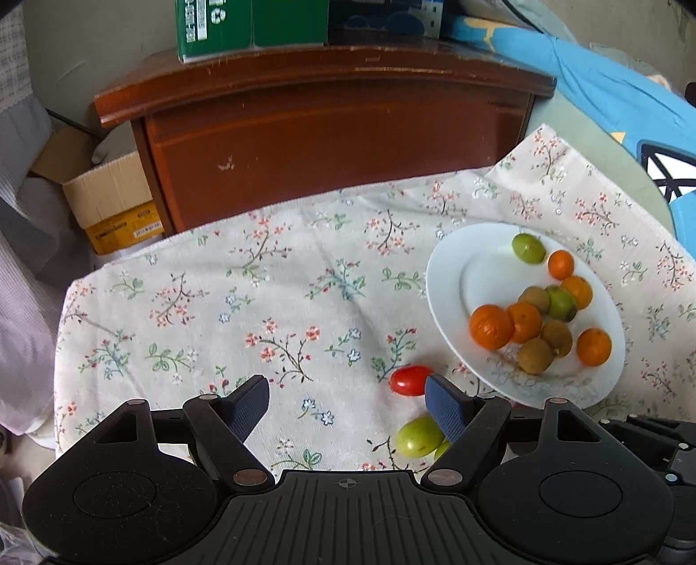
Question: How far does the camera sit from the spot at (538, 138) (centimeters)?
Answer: 33

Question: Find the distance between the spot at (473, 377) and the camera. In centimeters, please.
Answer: 22

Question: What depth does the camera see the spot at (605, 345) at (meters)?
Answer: 0.21

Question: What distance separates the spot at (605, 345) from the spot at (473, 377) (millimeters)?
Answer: 119

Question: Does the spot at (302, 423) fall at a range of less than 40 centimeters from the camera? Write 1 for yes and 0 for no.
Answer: 1

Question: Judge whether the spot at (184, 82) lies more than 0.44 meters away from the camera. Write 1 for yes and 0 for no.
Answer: 0

